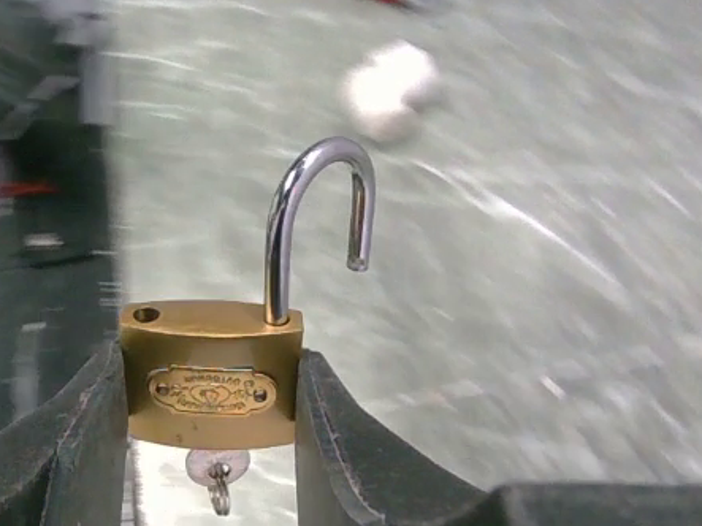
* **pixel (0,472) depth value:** 74 mm
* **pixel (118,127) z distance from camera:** 521 mm
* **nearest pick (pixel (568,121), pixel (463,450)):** pixel (463,450)
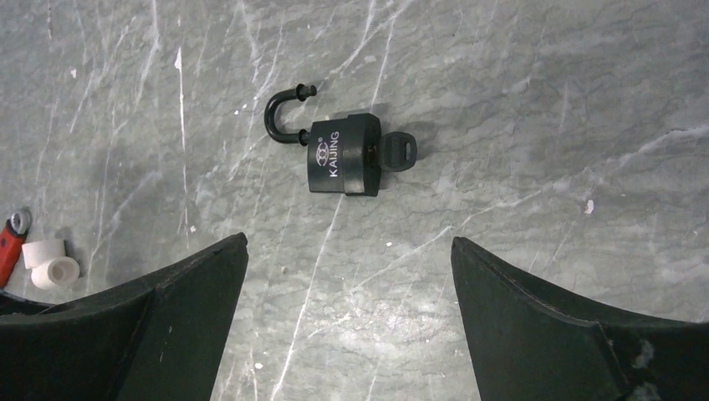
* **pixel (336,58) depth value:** 277 mm
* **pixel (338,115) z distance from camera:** 278 mm
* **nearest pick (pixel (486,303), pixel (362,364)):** pixel (486,303)
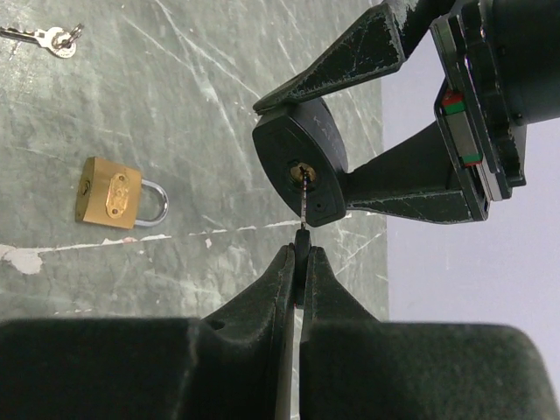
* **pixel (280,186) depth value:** 177 mm
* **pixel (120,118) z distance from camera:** 246 mm
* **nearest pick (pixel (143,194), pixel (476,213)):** pixel (476,213)
